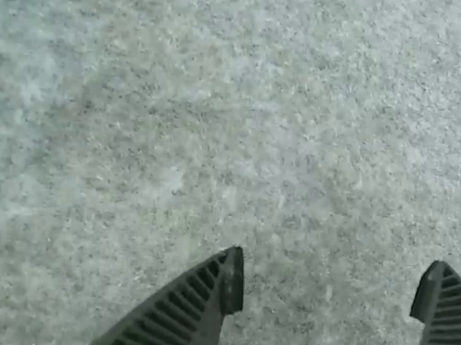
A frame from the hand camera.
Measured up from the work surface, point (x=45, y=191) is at 0.0 centimetres.
